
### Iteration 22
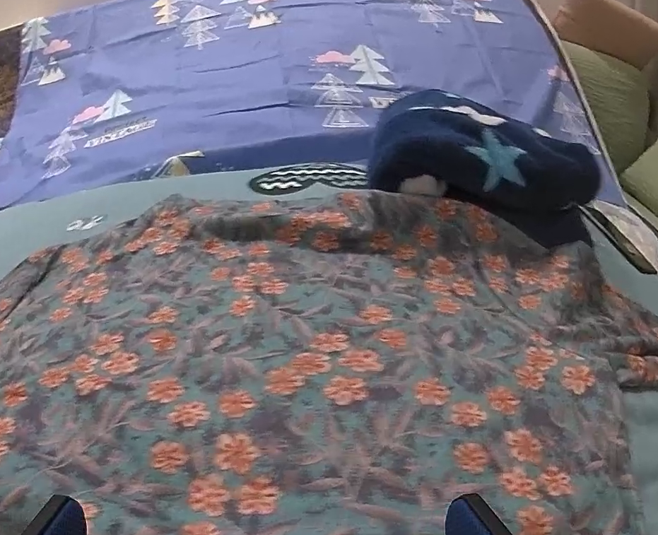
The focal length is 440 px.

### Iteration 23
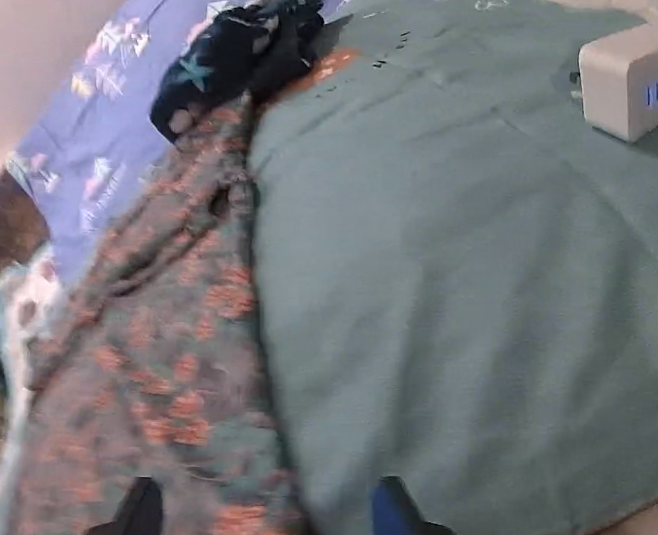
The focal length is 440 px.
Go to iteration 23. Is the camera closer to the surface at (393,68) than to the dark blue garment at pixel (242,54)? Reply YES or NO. YES
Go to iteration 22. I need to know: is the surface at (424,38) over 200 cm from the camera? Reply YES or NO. NO
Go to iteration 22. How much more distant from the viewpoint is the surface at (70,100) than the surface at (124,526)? 82.0 cm
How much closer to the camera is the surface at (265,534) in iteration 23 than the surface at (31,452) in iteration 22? 2.6 cm
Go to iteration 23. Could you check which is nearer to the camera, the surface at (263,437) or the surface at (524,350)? The surface at (524,350)
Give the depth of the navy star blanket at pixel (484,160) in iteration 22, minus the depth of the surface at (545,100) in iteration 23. 11.2 cm
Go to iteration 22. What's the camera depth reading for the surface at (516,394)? 21.0 cm
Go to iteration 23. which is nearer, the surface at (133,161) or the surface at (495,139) The surface at (495,139)
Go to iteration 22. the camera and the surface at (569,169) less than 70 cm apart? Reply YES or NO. YES
